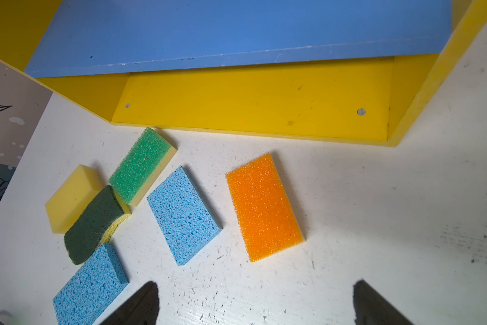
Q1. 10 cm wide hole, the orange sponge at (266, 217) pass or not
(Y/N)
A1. Y

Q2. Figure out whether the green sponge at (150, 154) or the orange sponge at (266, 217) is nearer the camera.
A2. the orange sponge

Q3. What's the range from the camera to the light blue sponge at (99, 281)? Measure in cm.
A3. approximately 30.5 cm

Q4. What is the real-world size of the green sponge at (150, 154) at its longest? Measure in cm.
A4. approximately 11.3 cm

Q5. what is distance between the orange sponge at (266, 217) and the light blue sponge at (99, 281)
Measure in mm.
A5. approximately 277 mm

